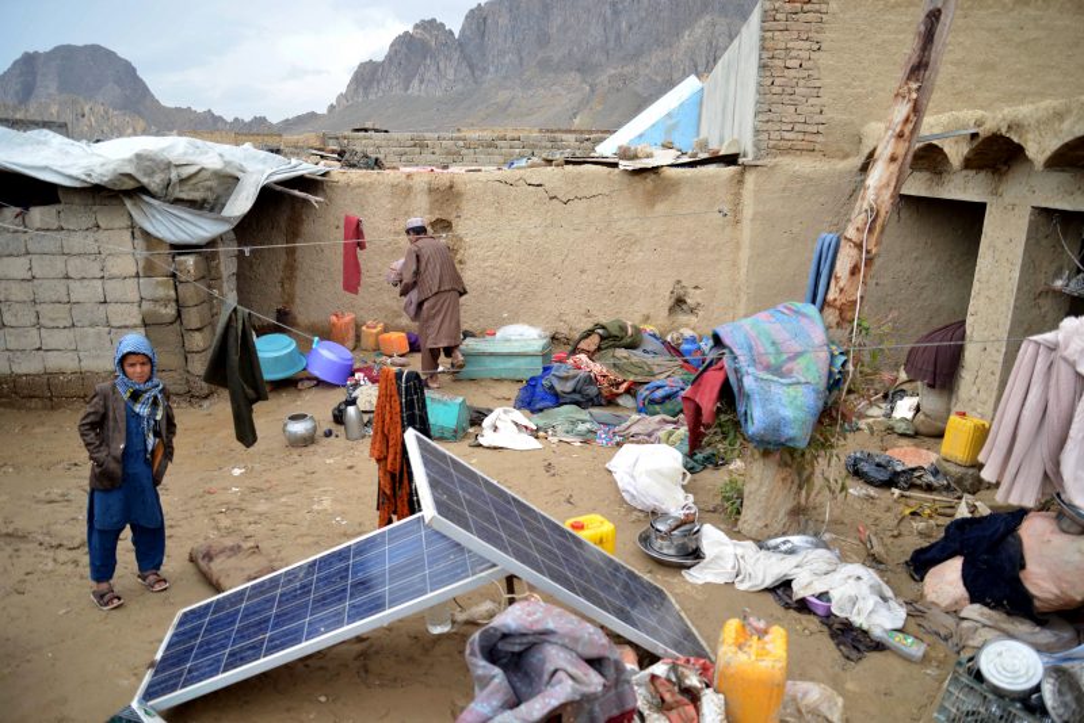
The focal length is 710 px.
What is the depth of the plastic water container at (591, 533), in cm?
423.0
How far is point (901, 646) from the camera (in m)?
3.76
